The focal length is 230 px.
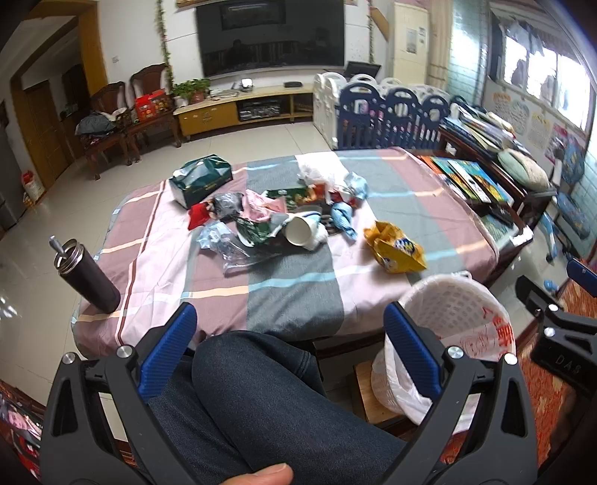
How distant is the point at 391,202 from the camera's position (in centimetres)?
51.7

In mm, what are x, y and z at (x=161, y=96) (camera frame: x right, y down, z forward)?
(-1364, -1537, 1823)

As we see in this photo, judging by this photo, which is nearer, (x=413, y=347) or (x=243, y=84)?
(x=413, y=347)

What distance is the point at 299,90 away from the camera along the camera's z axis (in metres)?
2.041

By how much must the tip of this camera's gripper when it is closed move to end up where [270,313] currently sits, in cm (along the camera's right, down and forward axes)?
(-2.8, 7.8, 20.9)

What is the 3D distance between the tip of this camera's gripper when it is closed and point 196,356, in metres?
0.196

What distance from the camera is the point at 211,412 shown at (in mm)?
197

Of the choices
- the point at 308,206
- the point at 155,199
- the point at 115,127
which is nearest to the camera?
the point at 308,206

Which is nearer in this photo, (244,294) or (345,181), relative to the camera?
(244,294)

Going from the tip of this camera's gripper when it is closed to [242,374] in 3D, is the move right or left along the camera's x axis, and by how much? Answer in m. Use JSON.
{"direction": "left", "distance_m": 0.051}

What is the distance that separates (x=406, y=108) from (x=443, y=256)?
5.486ft

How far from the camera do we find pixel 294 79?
2.258 m

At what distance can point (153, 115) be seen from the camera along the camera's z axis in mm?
1822

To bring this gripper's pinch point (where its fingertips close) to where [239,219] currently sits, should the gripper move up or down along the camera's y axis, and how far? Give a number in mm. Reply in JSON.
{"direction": "up", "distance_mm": 73}

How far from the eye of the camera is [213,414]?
0.194m

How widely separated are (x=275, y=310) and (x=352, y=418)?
0.652 ft

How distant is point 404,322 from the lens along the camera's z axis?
91 millimetres

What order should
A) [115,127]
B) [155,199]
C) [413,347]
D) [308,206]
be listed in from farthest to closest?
[115,127] → [155,199] → [308,206] → [413,347]

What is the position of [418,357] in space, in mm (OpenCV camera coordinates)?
(52, 47, 73)

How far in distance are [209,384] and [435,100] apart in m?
2.258

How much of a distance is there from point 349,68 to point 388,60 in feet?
2.001

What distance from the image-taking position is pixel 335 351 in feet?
2.156

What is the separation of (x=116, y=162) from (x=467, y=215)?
10.678 ft

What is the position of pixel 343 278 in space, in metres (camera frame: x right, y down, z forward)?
(0.092, 0.066, 0.379)

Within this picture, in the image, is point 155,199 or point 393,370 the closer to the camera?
point 393,370

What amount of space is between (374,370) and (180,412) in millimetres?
389

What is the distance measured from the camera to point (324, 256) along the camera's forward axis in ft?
1.359
